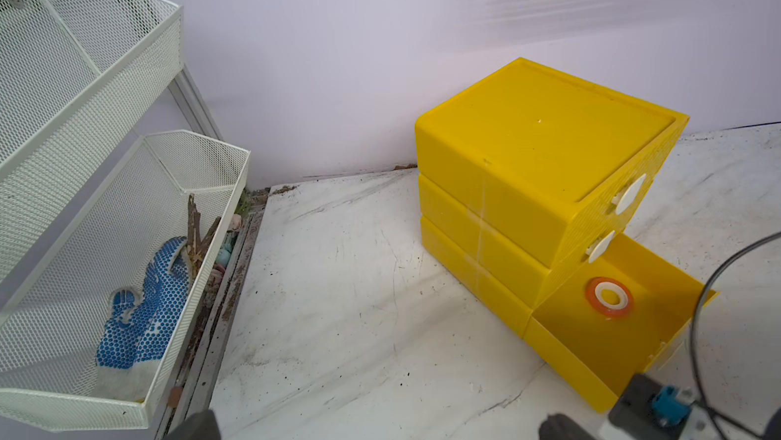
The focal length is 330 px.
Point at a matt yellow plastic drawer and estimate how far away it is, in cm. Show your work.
Pixel: (540, 147)
Opposite edges: (456, 95), (637, 204)
Size in pixels = √((637 − 456)² + (204 − 95)²) = 211 px
Physical size ≈ 22.1 cm
Depth = focal length × physical size ÷ size in pixels = 330 × 22.1 ÷ 211 = 34.6 cm
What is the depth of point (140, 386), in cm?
31.6
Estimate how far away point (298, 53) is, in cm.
54.3
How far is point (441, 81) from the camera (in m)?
0.570
